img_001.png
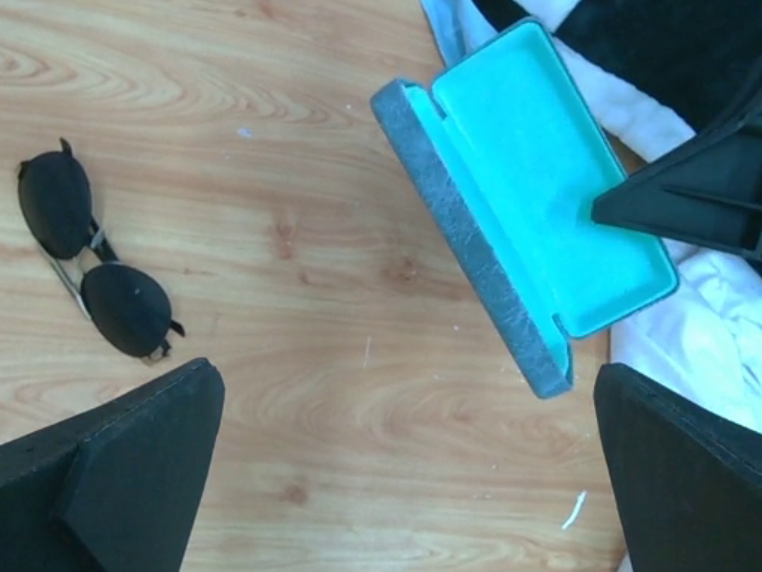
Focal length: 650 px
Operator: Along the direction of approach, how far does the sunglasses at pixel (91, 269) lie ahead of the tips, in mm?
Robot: 167
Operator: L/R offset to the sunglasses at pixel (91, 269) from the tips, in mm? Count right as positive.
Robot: -189
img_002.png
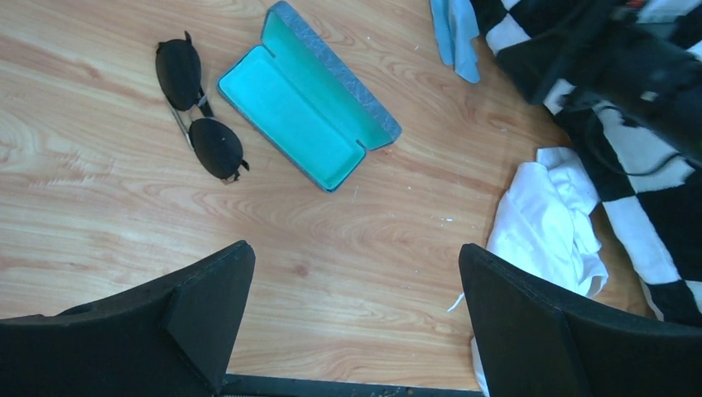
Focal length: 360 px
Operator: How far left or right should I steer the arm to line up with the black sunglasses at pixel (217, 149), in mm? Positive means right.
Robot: -133
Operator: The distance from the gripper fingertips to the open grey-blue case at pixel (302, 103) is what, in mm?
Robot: 276
